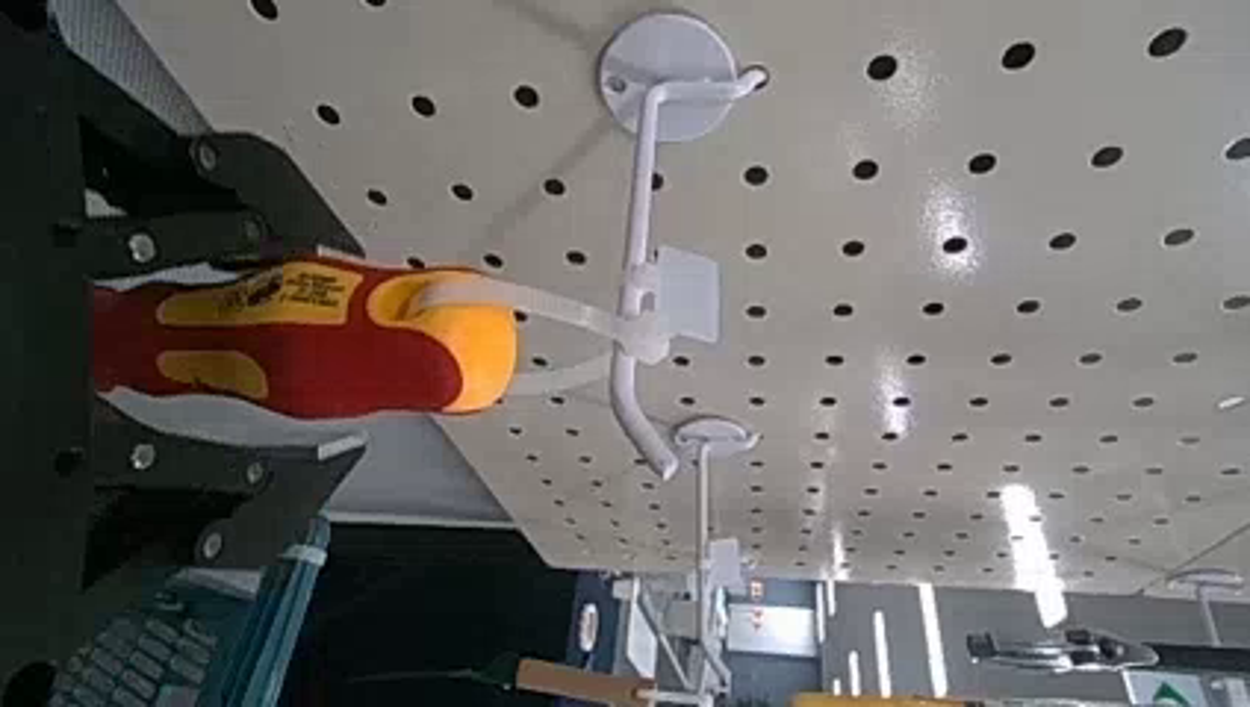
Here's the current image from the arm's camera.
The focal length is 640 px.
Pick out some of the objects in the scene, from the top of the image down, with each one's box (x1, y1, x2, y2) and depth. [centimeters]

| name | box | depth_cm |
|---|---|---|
| white metal pegboard hook | [598, 15, 767, 477] | 15.2 |
| white zip tie | [407, 274, 672, 395] | 10.9 |

